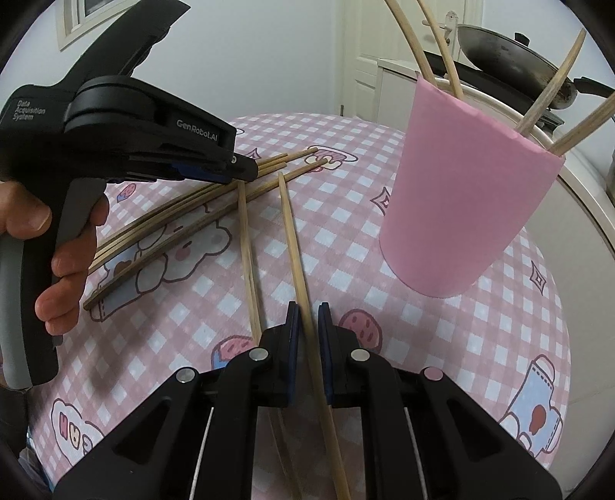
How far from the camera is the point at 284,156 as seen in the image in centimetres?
22.2

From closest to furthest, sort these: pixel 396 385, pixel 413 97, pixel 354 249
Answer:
pixel 396 385
pixel 354 249
pixel 413 97

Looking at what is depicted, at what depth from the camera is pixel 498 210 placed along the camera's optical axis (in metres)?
0.071

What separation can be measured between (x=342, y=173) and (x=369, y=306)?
125mm

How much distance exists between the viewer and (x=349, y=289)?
0.138 m

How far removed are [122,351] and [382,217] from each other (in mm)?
209

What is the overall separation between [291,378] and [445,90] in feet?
0.506

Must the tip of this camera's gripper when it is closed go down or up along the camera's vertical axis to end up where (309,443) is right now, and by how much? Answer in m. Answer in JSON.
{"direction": "down", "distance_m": 0.056}

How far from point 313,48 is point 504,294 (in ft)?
5.250

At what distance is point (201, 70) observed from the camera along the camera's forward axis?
0.972m

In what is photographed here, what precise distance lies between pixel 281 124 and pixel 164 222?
0.637 feet

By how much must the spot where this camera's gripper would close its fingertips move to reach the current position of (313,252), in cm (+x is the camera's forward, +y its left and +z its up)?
(2.5, -0.3, 3.6)

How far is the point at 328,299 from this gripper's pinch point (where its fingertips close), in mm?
15

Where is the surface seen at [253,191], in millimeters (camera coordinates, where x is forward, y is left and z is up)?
(188, 43, 49)

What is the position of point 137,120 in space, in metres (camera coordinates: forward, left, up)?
(0.060, 0.062, 0.047)

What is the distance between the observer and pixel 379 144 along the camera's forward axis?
24.0 centimetres

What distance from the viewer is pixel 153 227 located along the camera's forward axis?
0.168m

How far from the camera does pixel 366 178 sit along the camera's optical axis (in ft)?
0.656

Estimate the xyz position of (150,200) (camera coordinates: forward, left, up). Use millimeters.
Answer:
(196, 154, 49)

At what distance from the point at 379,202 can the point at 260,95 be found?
1457 mm

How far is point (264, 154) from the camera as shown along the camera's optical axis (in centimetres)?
23.0

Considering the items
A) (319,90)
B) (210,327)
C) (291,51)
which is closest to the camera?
(210,327)

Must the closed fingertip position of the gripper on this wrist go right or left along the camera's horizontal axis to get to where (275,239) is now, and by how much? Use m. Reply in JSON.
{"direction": "left", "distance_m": 0.022}

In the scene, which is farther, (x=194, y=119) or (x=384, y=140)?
(x=384, y=140)

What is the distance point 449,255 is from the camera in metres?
0.103

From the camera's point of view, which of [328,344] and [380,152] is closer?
[328,344]

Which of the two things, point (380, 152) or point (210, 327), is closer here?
point (210, 327)
